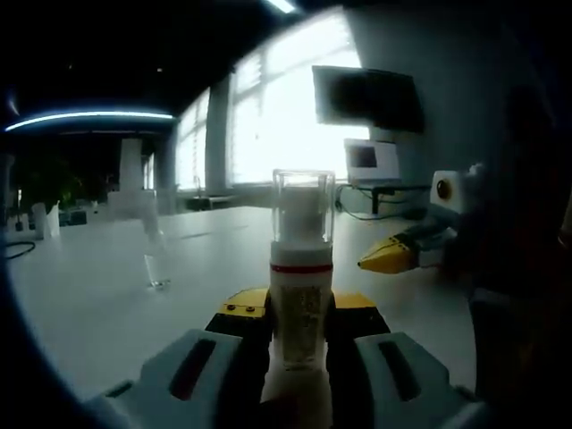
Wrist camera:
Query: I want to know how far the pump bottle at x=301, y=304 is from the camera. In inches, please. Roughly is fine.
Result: 3 inches
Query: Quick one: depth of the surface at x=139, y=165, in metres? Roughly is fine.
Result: 3.69 metres
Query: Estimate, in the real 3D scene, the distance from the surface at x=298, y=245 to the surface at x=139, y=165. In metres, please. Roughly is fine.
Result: 5.45 metres
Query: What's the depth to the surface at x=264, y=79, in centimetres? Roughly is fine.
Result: 182 centimetres
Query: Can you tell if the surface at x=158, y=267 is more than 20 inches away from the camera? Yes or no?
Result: no
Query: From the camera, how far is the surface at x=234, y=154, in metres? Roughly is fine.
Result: 2.20 metres
